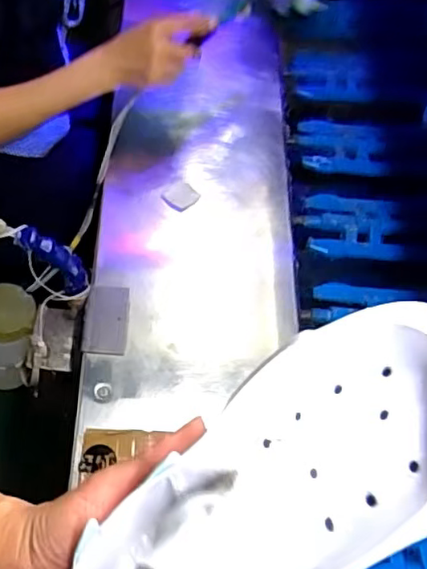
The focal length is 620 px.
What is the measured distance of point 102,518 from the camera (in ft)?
0.903

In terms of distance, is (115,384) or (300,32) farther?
(300,32)

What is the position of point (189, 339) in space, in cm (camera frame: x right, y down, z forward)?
(-2.9, 6.1, 68.6)

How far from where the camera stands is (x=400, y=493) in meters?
0.233

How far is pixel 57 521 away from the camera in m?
0.283

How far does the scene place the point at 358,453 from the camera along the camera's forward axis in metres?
0.243

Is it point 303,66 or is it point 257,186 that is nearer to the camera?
point 257,186

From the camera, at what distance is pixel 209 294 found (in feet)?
2.381

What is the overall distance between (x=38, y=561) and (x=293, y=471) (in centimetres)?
13.2

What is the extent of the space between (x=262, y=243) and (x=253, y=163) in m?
0.126

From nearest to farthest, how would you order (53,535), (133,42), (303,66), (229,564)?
(229,564)
(53,535)
(133,42)
(303,66)

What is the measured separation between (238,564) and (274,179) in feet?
2.091

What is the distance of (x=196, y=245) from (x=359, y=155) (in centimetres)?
29.8

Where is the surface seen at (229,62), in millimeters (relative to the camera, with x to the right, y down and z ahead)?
(18, -333, 969)

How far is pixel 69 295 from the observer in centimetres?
66.9

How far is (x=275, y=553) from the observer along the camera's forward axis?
0.243 meters

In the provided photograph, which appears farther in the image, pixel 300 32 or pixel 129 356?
pixel 300 32

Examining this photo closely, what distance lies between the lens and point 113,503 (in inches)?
10.92

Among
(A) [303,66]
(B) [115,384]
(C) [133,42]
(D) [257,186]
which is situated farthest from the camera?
(A) [303,66]

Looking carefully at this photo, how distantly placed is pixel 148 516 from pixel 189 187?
57.7 cm

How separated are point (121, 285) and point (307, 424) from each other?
495 mm

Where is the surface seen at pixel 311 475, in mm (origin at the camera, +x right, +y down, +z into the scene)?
(37, 75, 248)

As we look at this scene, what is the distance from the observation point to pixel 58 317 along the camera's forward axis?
741 mm
